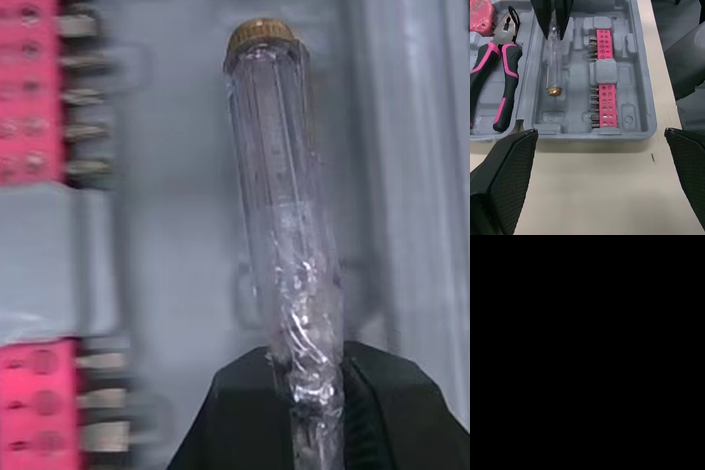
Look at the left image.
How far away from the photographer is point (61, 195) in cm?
13.2

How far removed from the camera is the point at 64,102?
141mm

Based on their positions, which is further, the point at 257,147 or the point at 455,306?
the point at 455,306

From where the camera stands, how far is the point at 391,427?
69 mm

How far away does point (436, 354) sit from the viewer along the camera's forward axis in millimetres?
127

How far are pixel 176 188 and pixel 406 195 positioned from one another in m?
0.05

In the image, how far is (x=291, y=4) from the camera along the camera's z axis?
0.15m

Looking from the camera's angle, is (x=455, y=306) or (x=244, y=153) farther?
(x=455, y=306)

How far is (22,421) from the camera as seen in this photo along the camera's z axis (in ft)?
0.41

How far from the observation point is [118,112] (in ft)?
0.47

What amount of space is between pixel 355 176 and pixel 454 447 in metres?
0.08

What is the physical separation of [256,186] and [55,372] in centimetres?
5.8

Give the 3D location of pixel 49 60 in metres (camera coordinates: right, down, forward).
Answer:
(-0.037, -0.035, 0.138)

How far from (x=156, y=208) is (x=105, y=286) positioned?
2.0 centimetres

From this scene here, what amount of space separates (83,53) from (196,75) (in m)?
0.02

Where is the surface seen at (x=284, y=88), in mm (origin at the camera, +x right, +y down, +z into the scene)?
(7, -21, 101)

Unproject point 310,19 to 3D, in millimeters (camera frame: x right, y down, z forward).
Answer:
(16, -46, 149)

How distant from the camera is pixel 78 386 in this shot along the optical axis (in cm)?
12.9

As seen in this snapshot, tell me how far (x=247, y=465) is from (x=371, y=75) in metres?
0.09

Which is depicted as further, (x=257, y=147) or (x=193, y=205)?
(x=193, y=205)

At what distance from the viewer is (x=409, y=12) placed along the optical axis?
142mm
